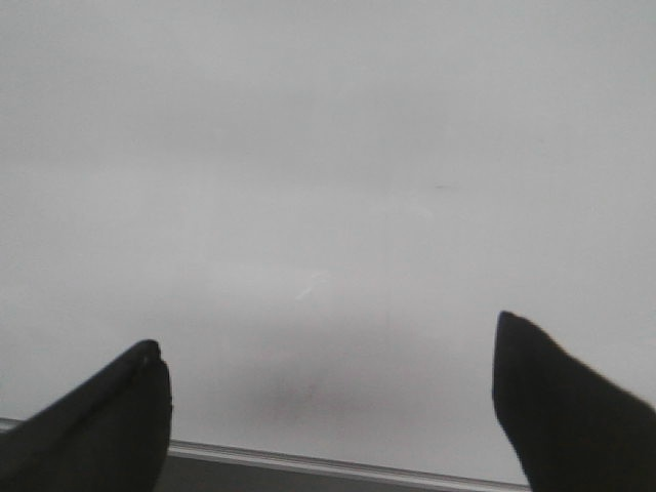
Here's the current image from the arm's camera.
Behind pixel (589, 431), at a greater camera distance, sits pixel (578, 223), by 0.206m.
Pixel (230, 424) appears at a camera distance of 0.401m.
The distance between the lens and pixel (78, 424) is 0.079m.
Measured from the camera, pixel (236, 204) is 0.307m away.
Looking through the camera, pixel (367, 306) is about 0.331m away.
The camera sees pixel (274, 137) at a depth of 0.283m.
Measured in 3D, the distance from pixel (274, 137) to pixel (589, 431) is 0.231m.
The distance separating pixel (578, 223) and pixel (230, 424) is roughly 0.292m.
